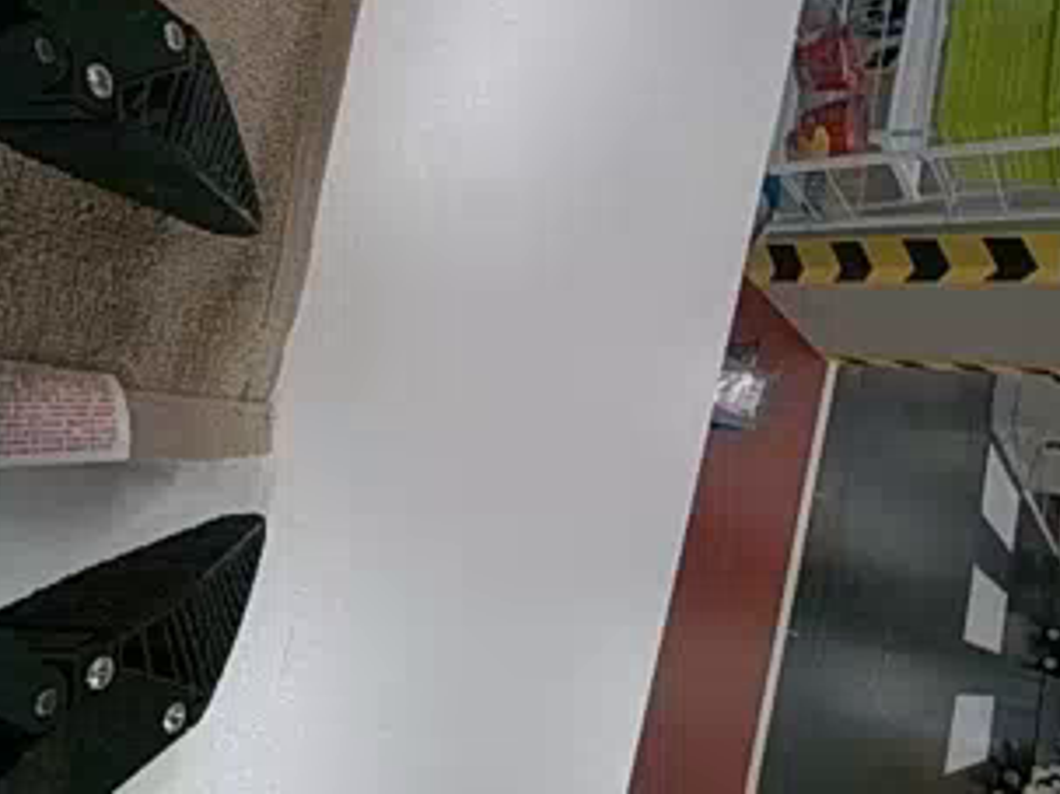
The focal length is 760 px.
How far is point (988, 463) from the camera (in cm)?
577.8
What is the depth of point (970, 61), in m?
1.323
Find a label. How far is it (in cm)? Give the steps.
Pixel: (50, 417)
Edge pixels: (52, 369), (52, 463)
Size in the image = 463 - 369 = 94 px
Physical size ≈ 2.0 cm
Depth = focal length · physical size / size in the image = 760 · 2.0 / 94 = 16.2 cm
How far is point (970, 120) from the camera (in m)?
1.288
